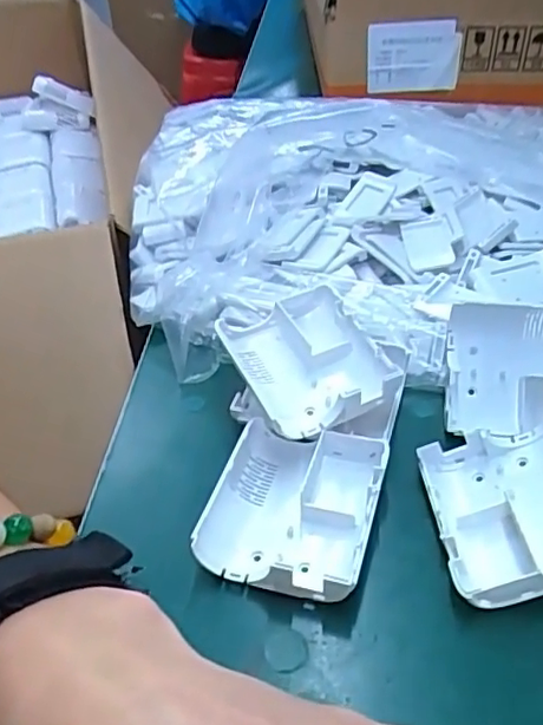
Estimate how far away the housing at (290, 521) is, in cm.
29.9
